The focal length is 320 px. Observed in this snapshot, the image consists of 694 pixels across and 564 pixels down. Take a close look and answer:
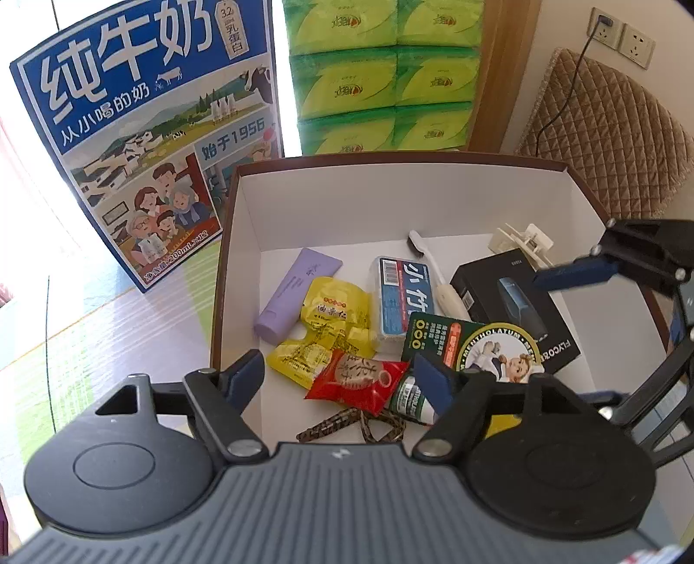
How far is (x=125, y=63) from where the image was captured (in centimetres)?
16.0

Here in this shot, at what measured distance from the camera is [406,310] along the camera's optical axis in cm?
26.7

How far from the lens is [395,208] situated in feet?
1.032

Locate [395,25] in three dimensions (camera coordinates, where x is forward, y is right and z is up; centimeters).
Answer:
(28.6, 6.4, 29.0)

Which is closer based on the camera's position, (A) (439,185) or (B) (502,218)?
(A) (439,185)

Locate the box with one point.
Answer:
[243,226]

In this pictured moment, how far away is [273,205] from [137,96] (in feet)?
0.527

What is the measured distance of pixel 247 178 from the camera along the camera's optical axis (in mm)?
262

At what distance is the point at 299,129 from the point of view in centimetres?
36.2

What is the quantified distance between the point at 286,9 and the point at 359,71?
11.8 cm

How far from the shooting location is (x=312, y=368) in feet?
0.858

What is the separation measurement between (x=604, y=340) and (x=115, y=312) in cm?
52.8

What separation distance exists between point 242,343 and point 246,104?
0.736 feet

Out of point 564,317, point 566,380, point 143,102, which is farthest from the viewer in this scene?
point 564,317

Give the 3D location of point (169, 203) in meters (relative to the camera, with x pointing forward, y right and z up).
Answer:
(0.279, -0.167, 0.071)

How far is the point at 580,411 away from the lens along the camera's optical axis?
64 millimetres

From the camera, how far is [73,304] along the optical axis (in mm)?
302

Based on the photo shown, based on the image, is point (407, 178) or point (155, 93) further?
point (407, 178)
